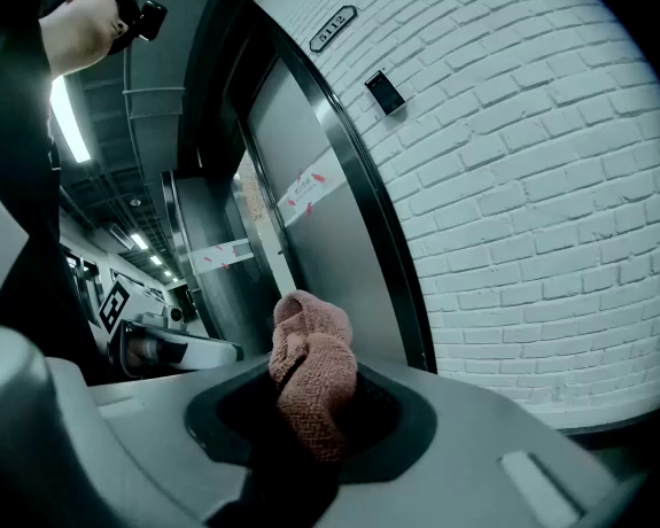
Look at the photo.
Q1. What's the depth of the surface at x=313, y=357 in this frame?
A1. 82 mm

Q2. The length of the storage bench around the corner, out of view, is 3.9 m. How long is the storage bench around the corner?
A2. 3.9 m

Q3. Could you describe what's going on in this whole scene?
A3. A bunched-up piece of fabric is held over a dark opening in a pale, smooth surface, in what looks like an indoor corridor. Behind it are grey doors with red-marked white strips across them and a white brick wall with a number plate. Someone in dark clothing stands at the left, and strip lights run along the ceiling.

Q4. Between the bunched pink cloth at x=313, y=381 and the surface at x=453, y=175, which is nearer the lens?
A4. the bunched pink cloth at x=313, y=381

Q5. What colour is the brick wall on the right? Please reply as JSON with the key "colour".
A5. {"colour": "white"}

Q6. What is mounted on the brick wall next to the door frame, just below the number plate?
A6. A small dark rectangular device

